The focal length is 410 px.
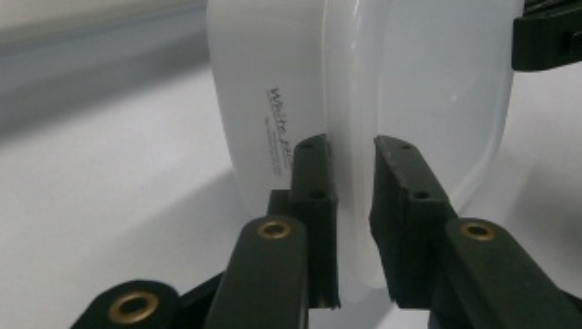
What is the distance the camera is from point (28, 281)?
14.6 cm

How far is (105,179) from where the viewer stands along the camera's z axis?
0.18 m

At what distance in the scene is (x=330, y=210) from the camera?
8.1 cm

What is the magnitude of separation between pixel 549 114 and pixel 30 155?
1.248 feet

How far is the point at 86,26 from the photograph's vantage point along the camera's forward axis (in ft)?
0.70

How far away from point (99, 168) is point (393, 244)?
0.14 meters

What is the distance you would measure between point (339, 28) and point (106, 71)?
0.492 ft

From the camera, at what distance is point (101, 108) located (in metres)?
0.20

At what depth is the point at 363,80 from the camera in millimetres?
104

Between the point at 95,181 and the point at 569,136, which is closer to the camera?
the point at 95,181

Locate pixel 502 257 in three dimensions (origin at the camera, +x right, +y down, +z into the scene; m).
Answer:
(0.036, 0.016, 0.064)

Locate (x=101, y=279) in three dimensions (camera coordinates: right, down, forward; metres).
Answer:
(-0.070, 0.043, 0.154)

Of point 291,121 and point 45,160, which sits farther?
point 45,160

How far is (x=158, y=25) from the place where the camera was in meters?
0.24

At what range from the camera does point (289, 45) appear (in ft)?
0.38

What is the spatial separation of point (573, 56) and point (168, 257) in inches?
7.45

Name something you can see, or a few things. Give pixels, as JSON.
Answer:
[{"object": "container", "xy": [396, 69]}]

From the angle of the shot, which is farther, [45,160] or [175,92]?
[175,92]
